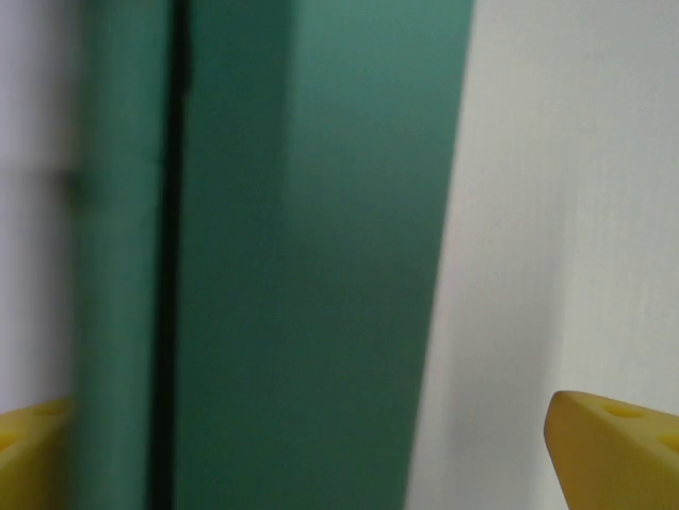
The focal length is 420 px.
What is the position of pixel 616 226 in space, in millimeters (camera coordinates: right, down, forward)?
(107, -11, 161)

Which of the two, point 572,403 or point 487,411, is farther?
point 487,411

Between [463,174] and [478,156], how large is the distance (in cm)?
1.0

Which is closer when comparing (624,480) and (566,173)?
(624,480)

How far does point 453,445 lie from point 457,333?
5.4 centimetres

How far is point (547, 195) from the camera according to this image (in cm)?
17.7

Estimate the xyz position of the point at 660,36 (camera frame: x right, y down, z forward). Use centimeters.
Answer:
(11.8, -8.0, 15.4)

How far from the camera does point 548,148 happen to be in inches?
6.97

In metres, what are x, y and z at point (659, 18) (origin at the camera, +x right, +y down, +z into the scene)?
(0.118, -0.087, 0.154)

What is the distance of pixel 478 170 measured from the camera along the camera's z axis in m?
0.20

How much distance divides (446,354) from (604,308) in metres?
0.07

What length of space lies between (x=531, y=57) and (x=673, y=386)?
0.466 feet

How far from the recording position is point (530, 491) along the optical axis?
17.8cm

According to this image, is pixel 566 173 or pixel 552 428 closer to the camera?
pixel 552 428

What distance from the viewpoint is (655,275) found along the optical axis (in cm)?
15.3

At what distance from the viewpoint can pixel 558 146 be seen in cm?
17.5

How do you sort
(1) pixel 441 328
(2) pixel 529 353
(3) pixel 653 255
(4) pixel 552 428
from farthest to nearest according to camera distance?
(1) pixel 441 328, (2) pixel 529 353, (3) pixel 653 255, (4) pixel 552 428

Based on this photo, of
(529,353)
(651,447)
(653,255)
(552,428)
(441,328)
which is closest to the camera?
(651,447)

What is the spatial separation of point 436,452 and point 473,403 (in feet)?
0.11

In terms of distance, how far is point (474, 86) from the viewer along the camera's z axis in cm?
19.7

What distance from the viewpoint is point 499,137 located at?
0.19 metres

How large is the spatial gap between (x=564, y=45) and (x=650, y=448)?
6.51 inches

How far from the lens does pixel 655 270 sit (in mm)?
153
